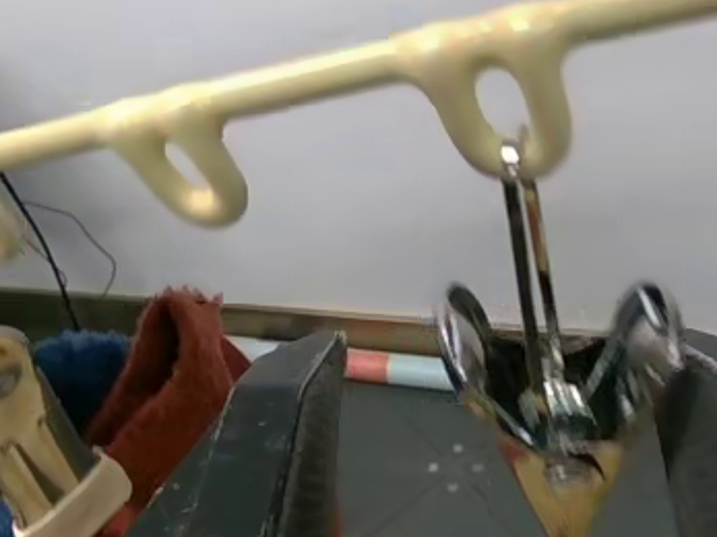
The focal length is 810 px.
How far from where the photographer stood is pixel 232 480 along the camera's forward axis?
0.07 m

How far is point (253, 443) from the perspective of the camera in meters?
0.07

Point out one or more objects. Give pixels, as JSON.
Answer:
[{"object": "clip", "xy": [11, 436]}]

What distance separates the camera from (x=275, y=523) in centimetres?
6.7

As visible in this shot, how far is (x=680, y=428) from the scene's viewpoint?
0.292ft

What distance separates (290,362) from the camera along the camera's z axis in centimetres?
8.9

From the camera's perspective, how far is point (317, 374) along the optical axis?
86mm
